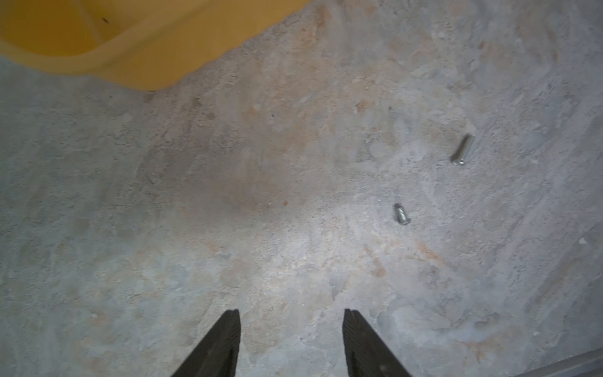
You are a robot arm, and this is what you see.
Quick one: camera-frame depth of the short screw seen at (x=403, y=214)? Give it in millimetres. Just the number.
158
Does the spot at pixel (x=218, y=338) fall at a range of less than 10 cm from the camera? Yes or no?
Yes
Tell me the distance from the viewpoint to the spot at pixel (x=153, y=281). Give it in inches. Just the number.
7
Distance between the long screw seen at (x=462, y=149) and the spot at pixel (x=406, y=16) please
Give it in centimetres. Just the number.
9
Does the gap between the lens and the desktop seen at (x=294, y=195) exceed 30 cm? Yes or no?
No
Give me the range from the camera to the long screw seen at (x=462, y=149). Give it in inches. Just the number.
6
